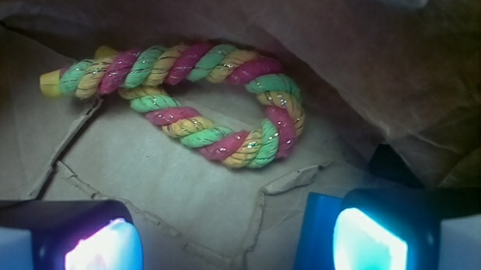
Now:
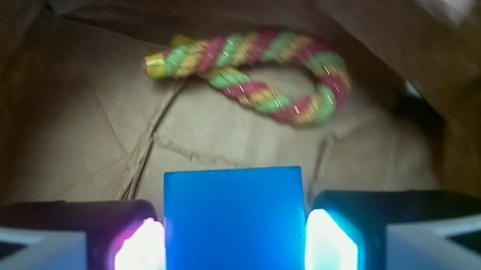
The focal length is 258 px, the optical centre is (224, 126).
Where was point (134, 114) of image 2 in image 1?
[44, 136]
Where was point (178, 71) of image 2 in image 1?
[76, 92]
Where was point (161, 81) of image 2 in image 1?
[75, 102]
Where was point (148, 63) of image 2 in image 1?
[42, 81]
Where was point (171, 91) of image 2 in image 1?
[84, 114]
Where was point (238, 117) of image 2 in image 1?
[160, 152]
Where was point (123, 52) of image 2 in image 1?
[49, 66]
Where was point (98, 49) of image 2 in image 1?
[26, 61]
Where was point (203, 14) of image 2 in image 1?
[132, 26]
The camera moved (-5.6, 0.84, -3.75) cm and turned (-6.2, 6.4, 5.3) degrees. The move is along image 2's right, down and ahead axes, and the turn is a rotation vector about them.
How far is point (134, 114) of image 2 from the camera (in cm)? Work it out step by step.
Match in image 1: (44, 136)
Lens distortion: too large to triangulate
Depth ≈ 16.1 cm
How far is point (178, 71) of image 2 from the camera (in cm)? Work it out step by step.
Match in image 1: (76, 92)
Lens distortion: small
Corrected for the turn = (76, 92) rotated by (6.2, -6.4, -5.3) degrees = (27, 76)
Parallax in x = 27 - 178 = -151 px
Pixels from centre = 27 - 224 = -197 px
Depth = (focal length × move right - pixels from centre × move ahead) / parallax = (258 × (-5.6) - (-197) × (-3.75)) / (-151) = (-1444.8 - 738.75) / (-151) = -2183.55 / (-151) = 14.5 cm
